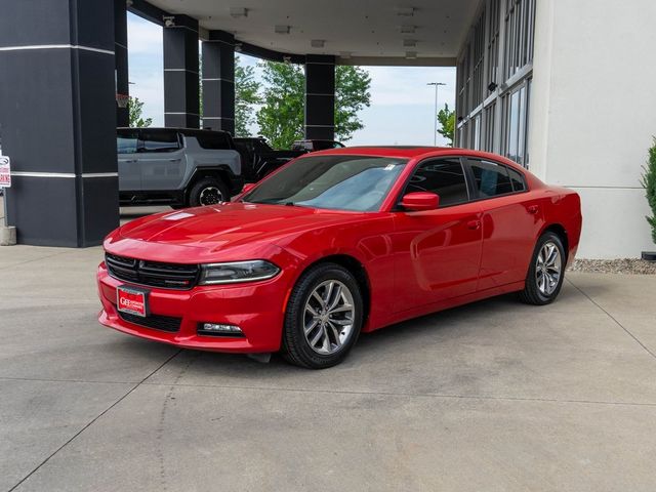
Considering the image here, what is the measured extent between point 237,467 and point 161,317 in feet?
5.17

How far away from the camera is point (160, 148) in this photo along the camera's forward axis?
15.0 metres

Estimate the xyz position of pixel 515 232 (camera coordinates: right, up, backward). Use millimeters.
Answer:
(1697, 126, -6488)

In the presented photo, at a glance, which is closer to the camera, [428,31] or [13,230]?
[13,230]

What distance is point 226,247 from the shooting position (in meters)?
4.58

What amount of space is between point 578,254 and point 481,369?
535cm

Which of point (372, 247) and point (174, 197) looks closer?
point (372, 247)

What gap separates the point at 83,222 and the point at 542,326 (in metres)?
7.18

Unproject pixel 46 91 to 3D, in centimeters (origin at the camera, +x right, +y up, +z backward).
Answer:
(-416, 228, -1058)

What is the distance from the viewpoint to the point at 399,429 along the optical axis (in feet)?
12.7

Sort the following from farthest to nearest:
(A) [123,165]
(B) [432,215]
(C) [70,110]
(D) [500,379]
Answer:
(A) [123,165] → (C) [70,110] → (B) [432,215] → (D) [500,379]

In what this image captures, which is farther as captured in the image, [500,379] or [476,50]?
[476,50]

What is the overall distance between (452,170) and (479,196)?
0.35 m

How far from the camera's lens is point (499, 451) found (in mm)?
3611

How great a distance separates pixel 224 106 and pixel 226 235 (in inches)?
1150

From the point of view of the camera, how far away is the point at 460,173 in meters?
6.24

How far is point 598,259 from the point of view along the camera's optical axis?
969 centimetres

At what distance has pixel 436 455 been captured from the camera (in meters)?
3.56

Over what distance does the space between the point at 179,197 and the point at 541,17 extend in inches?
322

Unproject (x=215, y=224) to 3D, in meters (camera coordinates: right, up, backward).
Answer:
(-0.79, 0.15, -5.05)

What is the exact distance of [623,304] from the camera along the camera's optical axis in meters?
7.18

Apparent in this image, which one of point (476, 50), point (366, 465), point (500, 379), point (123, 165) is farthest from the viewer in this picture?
point (476, 50)

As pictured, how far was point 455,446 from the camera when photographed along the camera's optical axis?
12.1 ft
